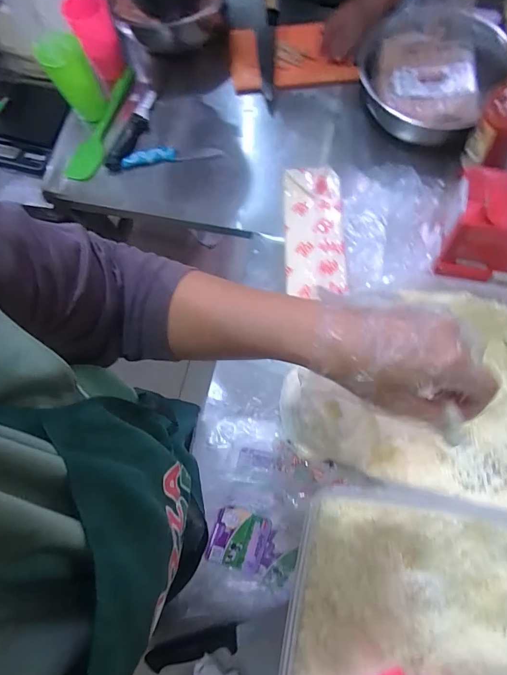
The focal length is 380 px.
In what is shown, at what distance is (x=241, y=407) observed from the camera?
1.954 feet

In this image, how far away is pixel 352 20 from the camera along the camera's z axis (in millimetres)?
817

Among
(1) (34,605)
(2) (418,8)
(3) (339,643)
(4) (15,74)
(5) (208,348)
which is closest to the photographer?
(1) (34,605)

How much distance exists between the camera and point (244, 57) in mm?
862

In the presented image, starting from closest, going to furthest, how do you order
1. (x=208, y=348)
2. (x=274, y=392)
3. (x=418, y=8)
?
(x=208, y=348), (x=274, y=392), (x=418, y=8)

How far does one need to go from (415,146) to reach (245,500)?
690mm

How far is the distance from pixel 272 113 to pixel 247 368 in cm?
51.7

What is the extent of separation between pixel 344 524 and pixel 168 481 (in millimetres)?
207

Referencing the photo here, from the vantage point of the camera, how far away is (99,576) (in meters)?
0.21

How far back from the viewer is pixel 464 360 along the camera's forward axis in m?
0.24

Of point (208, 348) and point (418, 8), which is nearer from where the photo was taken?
point (208, 348)

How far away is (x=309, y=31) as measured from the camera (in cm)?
84.7

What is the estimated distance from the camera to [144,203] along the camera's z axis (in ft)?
2.49

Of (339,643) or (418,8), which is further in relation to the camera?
(418,8)

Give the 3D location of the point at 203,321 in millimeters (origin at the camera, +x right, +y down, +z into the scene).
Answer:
(-37, -7, 321)

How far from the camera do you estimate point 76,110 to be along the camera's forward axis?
835mm

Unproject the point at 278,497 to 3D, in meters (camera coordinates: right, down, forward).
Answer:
(0.040, 0.238, 0.525)

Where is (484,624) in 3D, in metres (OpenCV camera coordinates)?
(0.271, 0.338, 0.373)

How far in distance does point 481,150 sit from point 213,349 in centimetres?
60.3

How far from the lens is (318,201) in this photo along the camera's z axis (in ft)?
2.03

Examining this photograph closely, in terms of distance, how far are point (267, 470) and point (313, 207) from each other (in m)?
0.40

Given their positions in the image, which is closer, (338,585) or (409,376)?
(409,376)

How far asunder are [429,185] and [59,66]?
661 millimetres
